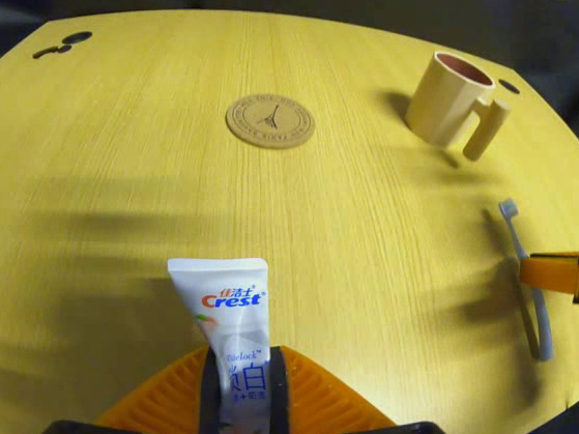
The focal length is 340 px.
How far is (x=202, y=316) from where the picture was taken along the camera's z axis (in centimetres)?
11.6

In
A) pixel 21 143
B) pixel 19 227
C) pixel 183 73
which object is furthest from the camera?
pixel 183 73

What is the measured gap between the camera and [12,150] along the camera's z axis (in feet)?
0.79

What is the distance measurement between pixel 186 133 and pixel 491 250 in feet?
1.07

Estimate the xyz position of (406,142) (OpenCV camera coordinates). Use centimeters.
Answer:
(13.4, -9.4, 35.0)

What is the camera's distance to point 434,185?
31.9 centimetres

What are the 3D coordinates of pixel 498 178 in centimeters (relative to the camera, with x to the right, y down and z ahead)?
(26.7, -5.2, 35.7)

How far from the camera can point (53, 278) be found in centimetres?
19.0

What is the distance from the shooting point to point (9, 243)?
0.632 ft

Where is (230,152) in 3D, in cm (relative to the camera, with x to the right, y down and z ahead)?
(-5.3, -6.6, 29.1)

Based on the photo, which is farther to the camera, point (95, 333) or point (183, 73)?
point (183, 73)

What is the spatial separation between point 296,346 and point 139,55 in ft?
1.42

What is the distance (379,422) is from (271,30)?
0.57 m

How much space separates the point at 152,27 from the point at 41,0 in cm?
24.4

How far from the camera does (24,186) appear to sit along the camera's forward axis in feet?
0.73

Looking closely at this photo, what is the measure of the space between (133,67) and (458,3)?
595 mm

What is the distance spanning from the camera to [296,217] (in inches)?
10.39

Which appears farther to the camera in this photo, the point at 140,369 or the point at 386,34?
the point at 386,34

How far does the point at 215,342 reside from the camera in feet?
0.39

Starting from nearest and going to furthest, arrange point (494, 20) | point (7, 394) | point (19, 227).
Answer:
point (7, 394), point (19, 227), point (494, 20)

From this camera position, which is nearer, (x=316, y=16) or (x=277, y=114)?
(x=277, y=114)

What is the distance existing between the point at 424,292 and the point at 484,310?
0.07 m

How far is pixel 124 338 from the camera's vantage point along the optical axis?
0.595 ft
